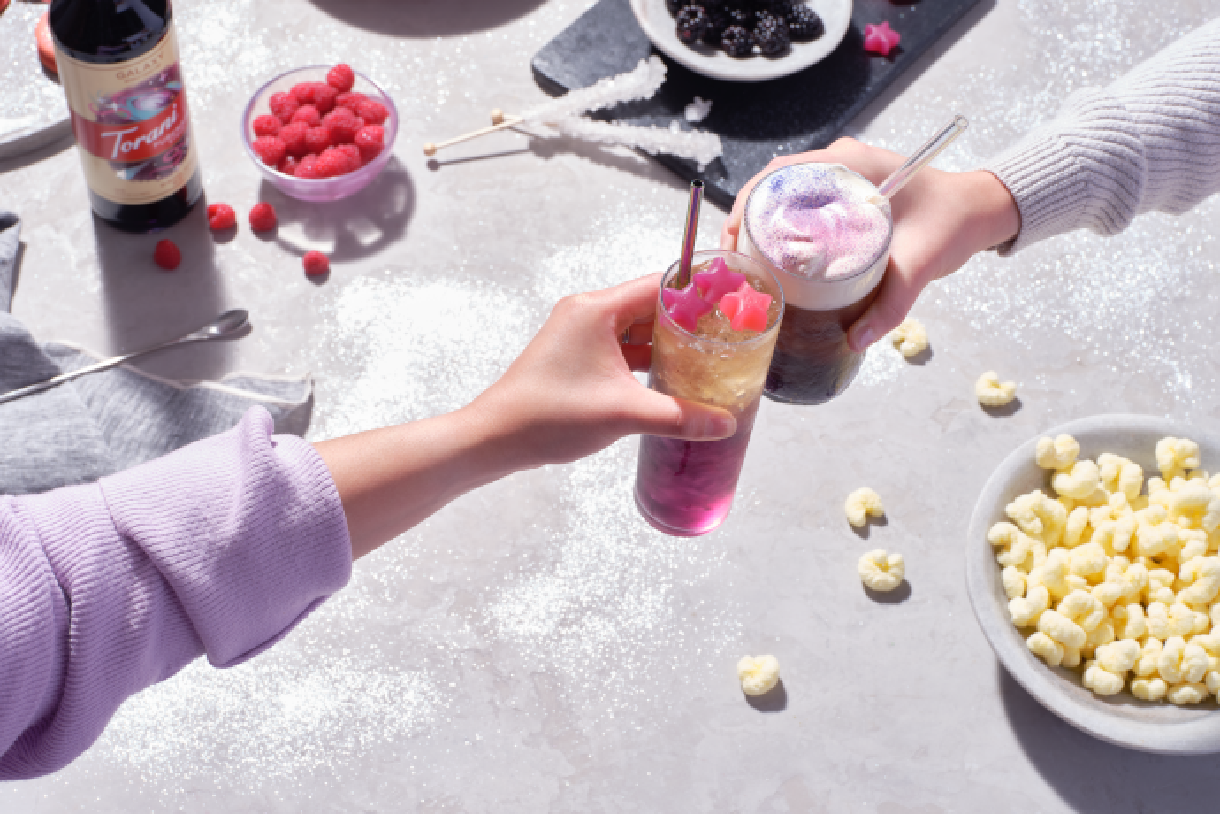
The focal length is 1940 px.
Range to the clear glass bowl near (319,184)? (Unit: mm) I'd estimate 1173 millimeters.
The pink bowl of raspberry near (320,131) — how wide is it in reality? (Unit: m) I'd say 0.094 meters.
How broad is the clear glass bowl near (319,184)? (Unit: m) Around 0.095 meters, I'd say.
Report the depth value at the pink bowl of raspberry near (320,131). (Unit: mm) Depth: 1186 millimeters.
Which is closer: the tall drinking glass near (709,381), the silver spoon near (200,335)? The tall drinking glass, by the look of it.
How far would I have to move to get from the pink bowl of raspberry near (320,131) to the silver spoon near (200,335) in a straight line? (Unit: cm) Around 14.8 centimeters, point to point.
